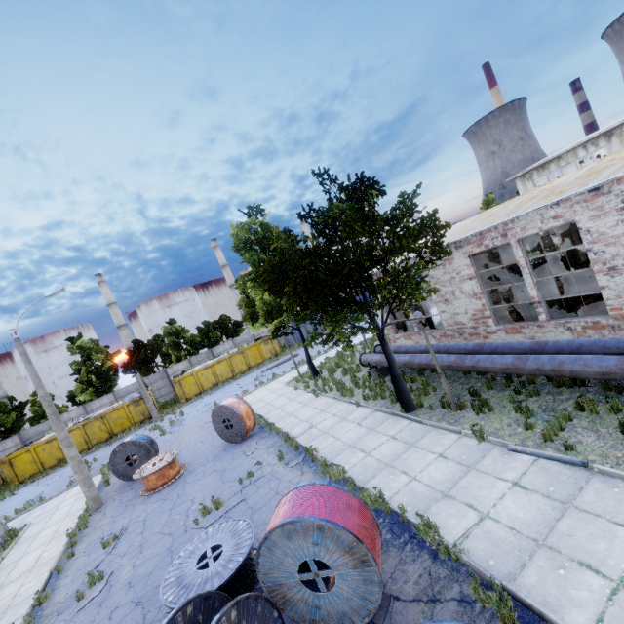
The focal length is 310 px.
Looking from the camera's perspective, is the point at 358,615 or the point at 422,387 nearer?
the point at 358,615

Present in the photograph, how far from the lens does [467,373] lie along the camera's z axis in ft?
40.1

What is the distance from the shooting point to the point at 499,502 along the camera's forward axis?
6.25 metres

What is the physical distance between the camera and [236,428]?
48.9ft

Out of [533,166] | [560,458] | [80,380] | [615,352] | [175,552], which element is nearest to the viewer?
[560,458]

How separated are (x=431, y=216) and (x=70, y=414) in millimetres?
40395

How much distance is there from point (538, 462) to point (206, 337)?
42531 millimetres

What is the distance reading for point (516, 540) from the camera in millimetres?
5402

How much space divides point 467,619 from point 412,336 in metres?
13.5

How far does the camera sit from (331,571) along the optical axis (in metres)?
5.02

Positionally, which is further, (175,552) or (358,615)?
(175,552)

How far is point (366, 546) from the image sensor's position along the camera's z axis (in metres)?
4.83

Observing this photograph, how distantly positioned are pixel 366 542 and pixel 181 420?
22.3 m

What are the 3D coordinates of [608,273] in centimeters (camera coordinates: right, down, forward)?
(865, -112, 909)

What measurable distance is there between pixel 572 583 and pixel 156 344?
45180 millimetres

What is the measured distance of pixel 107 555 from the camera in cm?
1023

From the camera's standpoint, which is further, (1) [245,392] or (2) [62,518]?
(1) [245,392]

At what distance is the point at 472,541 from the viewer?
18.7 feet

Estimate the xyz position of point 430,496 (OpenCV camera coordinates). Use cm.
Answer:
(270, 421, 711)

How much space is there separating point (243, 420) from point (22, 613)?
8434 mm

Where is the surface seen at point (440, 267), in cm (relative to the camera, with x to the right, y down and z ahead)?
(575, -199, 1399)

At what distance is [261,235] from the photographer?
1831 centimetres

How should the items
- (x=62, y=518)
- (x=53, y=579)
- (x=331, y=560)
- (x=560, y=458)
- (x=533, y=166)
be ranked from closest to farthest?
(x=331, y=560)
(x=560, y=458)
(x=53, y=579)
(x=62, y=518)
(x=533, y=166)
